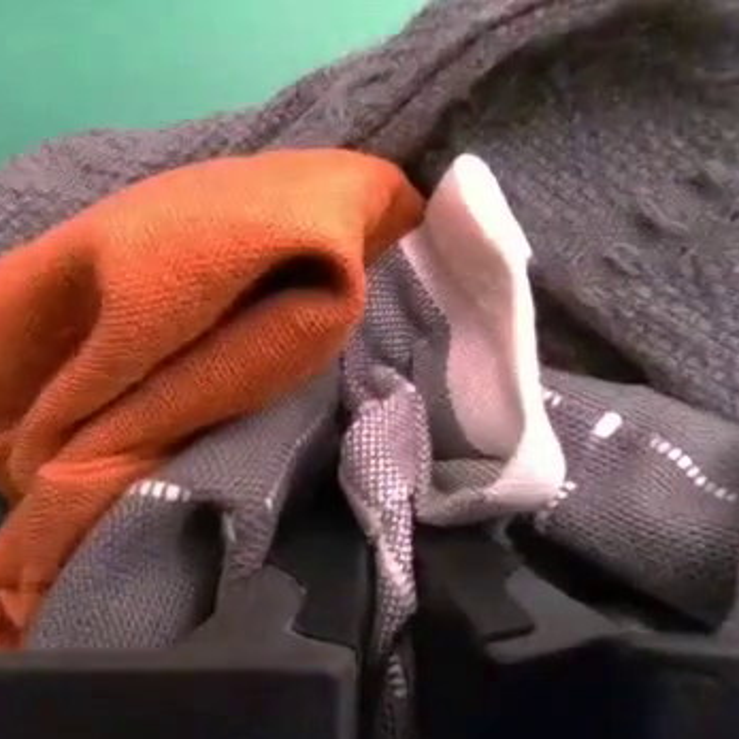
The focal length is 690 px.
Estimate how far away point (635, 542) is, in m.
0.078
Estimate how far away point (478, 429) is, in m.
0.088
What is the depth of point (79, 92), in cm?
18.8
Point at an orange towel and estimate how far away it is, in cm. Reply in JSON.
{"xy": [152, 320], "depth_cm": 7.6}
